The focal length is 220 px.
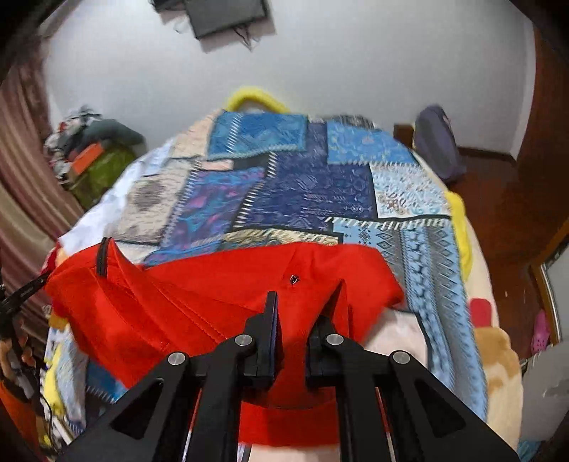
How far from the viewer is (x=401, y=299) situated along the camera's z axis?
0.646 feet

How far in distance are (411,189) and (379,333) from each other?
0.240 metres

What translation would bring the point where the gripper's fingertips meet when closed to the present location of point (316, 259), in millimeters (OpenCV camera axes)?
(31, -16, 105)

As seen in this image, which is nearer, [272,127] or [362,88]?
[272,127]

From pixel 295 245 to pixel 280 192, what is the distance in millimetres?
129

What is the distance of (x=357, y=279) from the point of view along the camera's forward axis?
202mm

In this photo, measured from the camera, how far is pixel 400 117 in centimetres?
108.6

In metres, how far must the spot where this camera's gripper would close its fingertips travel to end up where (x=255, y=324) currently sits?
0.044

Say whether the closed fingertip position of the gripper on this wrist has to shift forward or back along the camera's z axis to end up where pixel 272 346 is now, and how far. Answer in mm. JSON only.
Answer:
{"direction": "back", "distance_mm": 52}

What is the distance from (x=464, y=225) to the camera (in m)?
0.282

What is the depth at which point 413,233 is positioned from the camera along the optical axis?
270 mm

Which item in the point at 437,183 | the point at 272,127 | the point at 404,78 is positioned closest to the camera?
the point at 437,183

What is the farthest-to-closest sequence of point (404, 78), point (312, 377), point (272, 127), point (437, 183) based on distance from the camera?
point (404, 78) → point (272, 127) → point (437, 183) → point (312, 377)

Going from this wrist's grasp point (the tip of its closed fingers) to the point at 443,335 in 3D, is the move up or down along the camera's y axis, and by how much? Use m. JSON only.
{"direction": "down", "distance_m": 0.070}

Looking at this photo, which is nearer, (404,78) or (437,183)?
(437,183)

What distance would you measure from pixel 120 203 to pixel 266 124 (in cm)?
50.8

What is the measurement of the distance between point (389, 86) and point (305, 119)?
2.996ft

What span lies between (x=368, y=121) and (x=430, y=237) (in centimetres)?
44.4

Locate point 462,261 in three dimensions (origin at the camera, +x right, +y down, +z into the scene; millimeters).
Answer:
(252, 31, 239)

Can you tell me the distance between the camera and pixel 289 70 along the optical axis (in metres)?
0.942

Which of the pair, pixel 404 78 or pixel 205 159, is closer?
pixel 205 159

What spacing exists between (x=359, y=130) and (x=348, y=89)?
81.7 cm

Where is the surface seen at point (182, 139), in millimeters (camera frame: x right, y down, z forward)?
(-306, -296, 541)

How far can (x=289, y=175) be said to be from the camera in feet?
1.294

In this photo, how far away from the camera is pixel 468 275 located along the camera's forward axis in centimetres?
25.0

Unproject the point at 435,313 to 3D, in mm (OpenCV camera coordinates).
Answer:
(177, 88, 206)

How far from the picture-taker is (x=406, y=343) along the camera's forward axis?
17.8cm
